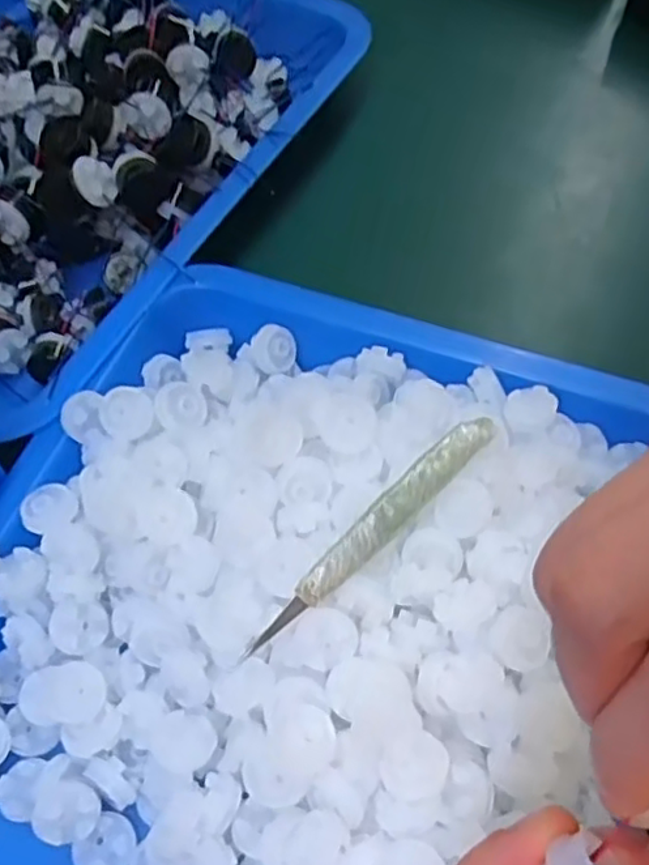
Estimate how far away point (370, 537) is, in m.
0.25
